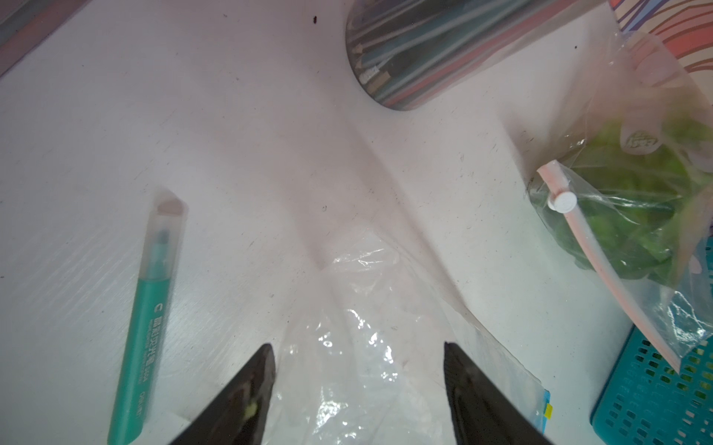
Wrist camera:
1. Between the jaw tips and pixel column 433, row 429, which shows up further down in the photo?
pixel column 433, row 429
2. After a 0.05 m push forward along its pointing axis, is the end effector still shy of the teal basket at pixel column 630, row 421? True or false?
true
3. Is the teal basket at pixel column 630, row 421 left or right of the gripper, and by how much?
right: 12.6 in
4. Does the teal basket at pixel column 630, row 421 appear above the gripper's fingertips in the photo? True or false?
false
